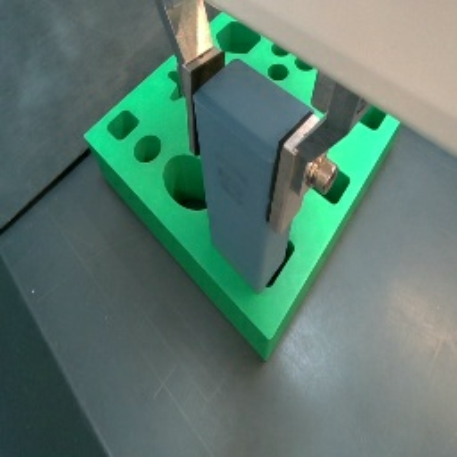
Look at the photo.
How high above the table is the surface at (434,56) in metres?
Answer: 0.200
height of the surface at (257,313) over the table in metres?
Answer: 0.050
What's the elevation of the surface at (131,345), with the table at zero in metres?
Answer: 0.000
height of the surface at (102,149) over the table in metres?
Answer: 0.051
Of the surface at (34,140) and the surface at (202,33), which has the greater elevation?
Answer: surface at (202,33)
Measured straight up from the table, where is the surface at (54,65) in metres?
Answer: 0.061
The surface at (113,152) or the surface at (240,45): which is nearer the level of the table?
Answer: surface at (240,45)
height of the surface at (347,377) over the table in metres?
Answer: 0.000
